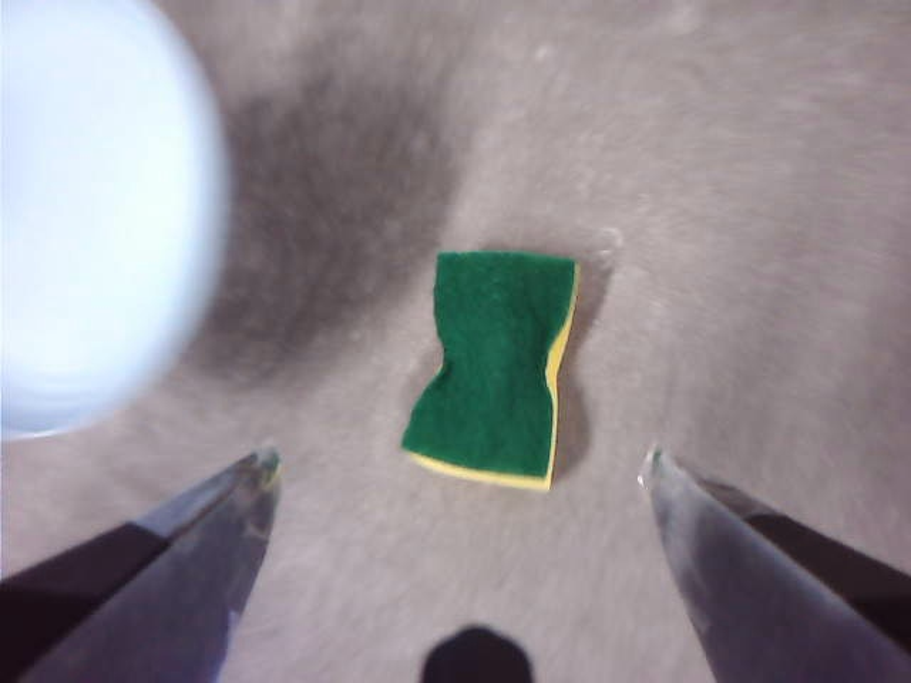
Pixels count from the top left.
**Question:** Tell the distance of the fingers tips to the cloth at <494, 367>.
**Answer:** 16.0 cm.

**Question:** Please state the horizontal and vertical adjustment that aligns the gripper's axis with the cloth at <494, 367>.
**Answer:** 1.2 cm right, 4.1 cm down.

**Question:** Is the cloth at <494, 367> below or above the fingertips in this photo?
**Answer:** Above.

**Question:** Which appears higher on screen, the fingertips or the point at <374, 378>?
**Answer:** The point at <374, 378>.

